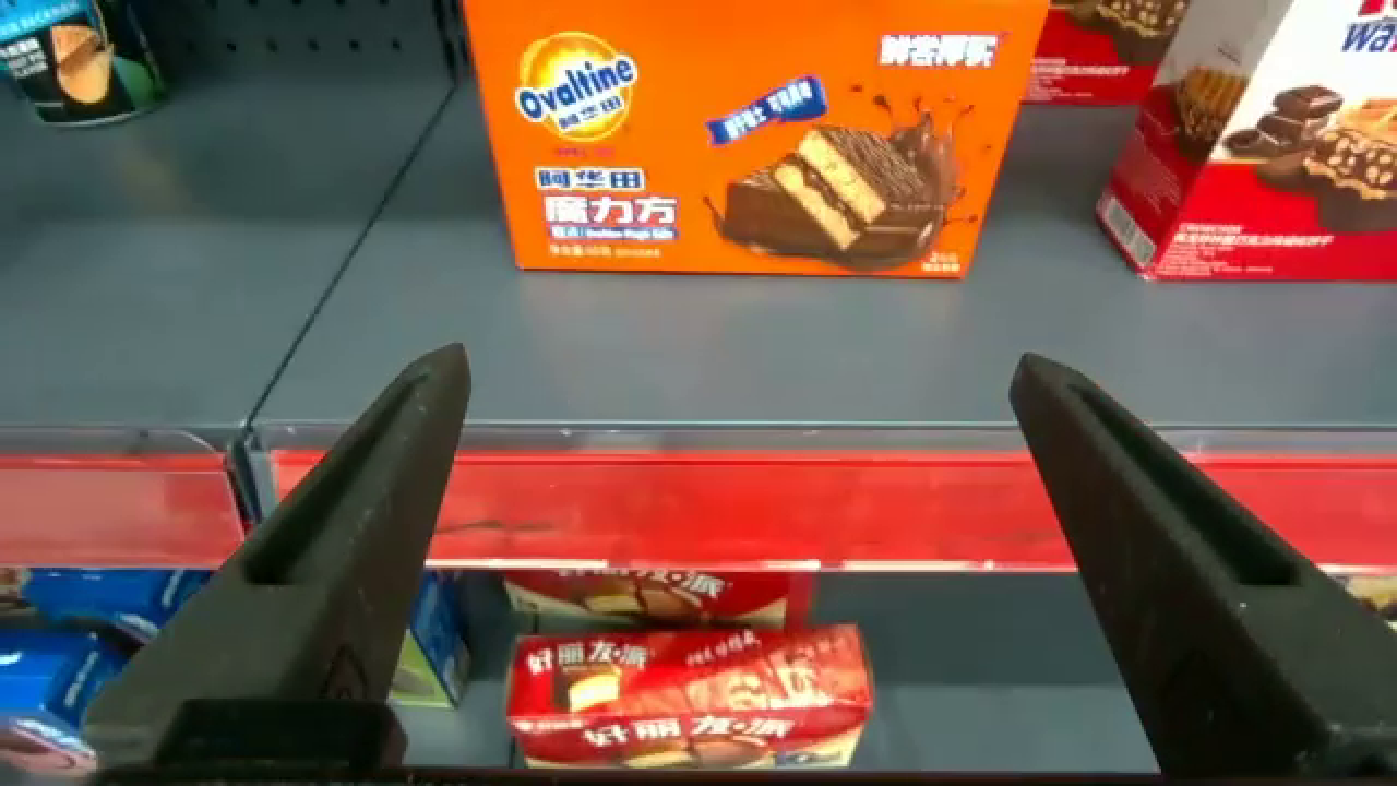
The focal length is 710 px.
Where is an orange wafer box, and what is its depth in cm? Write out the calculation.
Pixel: (769, 138)
Endpoints: (492, 138), (1007, 138)
Size in the image = 1007 - 492 = 515 px
Actual size ≈ 18.4 cm
Distance = focal length · actual size / size in the image = 710 · 18.4 / 515 = 25.4 cm
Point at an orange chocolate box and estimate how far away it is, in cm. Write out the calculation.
Pixel: (695, 699)
Endpoints: (507, 708), (871, 694)
Size in the image = √((871 - 507)² + (708 - 694)²) = 364 px
Actual size ≈ 25.8 cm
Distance = focal length · actual size / size in the image = 710 · 25.8 / 364 = 50.3 cm
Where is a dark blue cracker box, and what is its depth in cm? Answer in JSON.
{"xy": [60, 664], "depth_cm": 49.7}
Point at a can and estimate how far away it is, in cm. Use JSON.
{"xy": [79, 66], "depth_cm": 37.7}
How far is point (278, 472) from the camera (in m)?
0.237
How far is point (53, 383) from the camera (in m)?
0.251
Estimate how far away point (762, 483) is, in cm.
23.4
